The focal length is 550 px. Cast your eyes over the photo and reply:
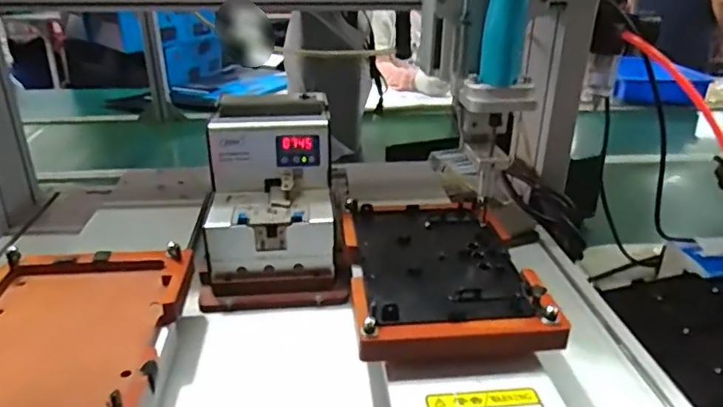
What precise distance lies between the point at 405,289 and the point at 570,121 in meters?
0.34

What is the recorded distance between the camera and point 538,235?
25.77 inches

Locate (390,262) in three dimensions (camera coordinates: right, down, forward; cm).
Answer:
(2.6, 5.3, 49.5)

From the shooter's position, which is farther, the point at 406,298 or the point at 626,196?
the point at 626,196

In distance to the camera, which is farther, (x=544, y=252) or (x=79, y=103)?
(x=79, y=103)

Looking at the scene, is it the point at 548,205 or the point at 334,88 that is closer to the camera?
the point at 548,205

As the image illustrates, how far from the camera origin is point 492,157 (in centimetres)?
52.0

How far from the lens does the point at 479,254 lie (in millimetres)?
510

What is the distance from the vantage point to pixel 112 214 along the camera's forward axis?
658 mm

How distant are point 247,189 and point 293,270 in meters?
0.11

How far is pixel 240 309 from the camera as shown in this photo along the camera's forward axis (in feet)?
1.76

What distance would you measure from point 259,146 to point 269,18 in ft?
6.05

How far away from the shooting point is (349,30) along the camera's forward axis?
1279mm

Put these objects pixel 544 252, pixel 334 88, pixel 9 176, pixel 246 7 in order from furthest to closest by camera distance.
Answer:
pixel 246 7, pixel 334 88, pixel 9 176, pixel 544 252

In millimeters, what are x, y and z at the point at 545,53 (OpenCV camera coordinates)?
(220, -179, 661)

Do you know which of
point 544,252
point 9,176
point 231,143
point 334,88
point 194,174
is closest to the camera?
point 231,143

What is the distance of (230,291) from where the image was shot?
0.54 meters

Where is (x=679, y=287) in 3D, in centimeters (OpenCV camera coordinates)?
(35.5, 9.4, 61.6)

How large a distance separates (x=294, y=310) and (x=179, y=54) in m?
1.78

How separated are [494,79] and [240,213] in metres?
0.27

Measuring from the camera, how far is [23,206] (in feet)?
2.34

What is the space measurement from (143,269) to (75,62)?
2.08 metres

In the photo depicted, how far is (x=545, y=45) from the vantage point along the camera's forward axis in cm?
65.9
